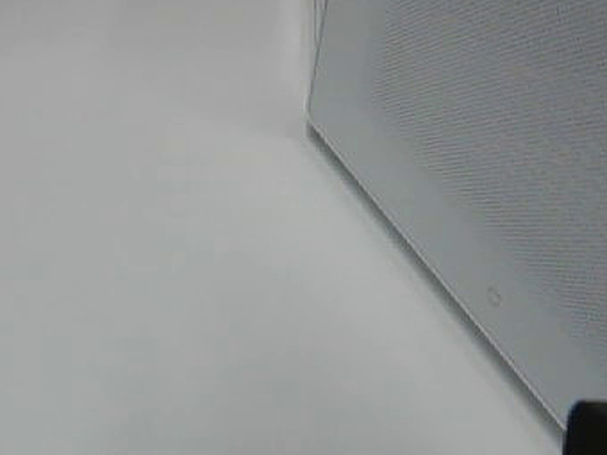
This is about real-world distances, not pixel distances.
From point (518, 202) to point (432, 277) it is 99mm.
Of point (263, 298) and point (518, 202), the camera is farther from point (263, 298).
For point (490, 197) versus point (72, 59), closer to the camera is point (490, 197).
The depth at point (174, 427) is 395mm.
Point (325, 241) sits 485mm from the camera.
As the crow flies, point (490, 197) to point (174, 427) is 176mm.
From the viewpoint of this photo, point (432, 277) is 477mm away.
